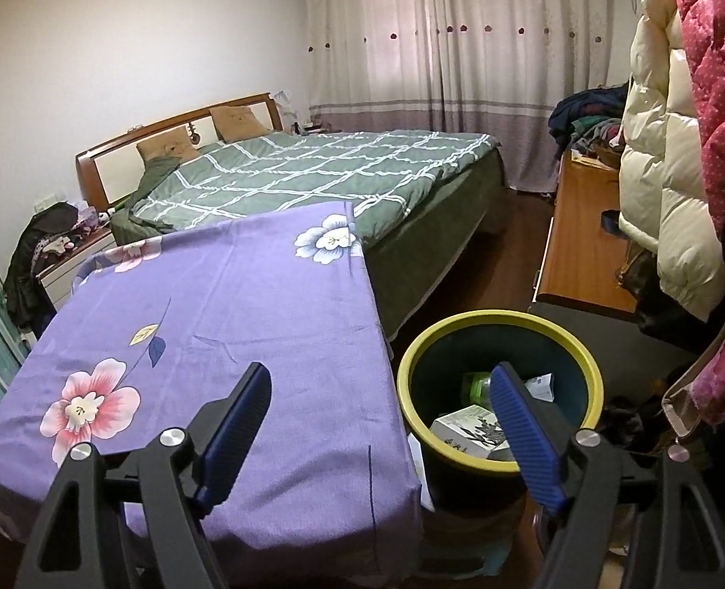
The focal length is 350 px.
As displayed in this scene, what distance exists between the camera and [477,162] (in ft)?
5.407

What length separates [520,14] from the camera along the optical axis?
1.857m

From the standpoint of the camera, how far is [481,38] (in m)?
2.155

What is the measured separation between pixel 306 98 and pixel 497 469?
3785 mm

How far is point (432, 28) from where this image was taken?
2.306 meters

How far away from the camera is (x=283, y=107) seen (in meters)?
2.998

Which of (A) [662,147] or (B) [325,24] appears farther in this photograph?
(B) [325,24]

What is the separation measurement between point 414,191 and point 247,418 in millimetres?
1177

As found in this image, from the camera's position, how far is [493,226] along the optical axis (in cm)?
223.7

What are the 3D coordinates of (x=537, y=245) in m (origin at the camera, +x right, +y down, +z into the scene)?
(1.082, -0.296, 1.942)

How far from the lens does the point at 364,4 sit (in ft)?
7.942

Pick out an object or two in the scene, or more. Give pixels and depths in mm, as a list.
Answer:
- green plastic bottle (475, 384): 442 mm
- cloth (241, 306): 432 mm
- trash bin (501, 320): 426 mm
- small pale packet (540, 384): 399 mm
- white printed box (467, 432): 332 mm

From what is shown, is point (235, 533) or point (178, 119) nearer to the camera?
point (235, 533)

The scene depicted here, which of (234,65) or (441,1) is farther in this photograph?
(234,65)

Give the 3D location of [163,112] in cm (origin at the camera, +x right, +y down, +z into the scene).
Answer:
(-156.1, -137.4, 208.2)

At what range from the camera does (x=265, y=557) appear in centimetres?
18.1

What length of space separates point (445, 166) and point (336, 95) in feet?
7.642

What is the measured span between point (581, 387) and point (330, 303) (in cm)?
31.7
